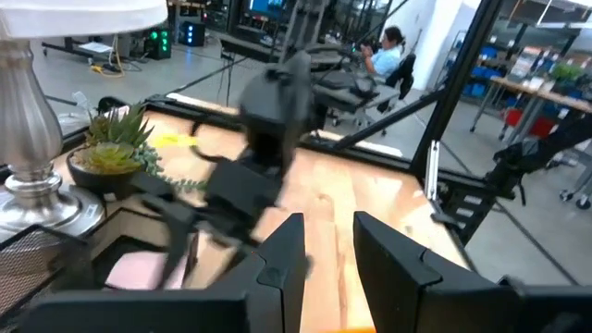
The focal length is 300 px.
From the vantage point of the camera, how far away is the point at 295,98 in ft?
0.883

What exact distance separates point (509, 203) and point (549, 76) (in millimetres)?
1964

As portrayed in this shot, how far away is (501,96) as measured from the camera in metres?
4.592

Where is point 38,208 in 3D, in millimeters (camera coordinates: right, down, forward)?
(-287, 43, 327)

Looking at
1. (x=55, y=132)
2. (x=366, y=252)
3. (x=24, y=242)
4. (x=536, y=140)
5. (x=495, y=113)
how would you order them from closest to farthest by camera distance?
1. (x=366, y=252)
2. (x=24, y=242)
3. (x=55, y=132)
4. (x=536, y=140)
5. (x=495, y=113)

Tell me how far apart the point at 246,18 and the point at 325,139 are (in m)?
0.827

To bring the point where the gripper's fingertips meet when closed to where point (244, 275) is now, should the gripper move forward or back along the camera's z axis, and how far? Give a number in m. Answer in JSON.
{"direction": "back", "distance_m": 0.046}

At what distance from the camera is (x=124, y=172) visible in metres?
0.413

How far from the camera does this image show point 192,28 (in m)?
5.168

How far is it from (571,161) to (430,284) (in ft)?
17.282

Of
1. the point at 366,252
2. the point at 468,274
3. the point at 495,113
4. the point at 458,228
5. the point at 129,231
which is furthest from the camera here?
the point at 495,113

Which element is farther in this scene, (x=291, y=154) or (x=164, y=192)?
(x=291, y=154)

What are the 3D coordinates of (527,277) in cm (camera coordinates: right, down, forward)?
(150.2, 70.5, 193.9)

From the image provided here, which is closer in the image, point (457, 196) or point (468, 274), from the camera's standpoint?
point (468, 274)

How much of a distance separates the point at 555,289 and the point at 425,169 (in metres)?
0.767

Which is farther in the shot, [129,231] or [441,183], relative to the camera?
[441,183]

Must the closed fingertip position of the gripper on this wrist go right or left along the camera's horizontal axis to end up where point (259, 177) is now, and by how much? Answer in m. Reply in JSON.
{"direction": "left", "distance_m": 0.044}

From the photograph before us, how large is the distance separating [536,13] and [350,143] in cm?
520.7

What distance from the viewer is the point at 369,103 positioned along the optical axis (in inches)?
45.72

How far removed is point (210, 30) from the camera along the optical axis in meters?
5.324

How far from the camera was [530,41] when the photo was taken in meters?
4.360

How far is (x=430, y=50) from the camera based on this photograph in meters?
4.716

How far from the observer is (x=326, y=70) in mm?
1281

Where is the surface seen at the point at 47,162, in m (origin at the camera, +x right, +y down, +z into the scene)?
(-0.266, -0.008, 0.314)

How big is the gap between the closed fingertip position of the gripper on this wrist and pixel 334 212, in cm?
45.2

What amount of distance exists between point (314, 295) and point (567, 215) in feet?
12.257

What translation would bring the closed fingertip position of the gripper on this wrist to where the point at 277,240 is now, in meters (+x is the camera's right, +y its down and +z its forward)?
(-0.016, 0.000, -0.028)
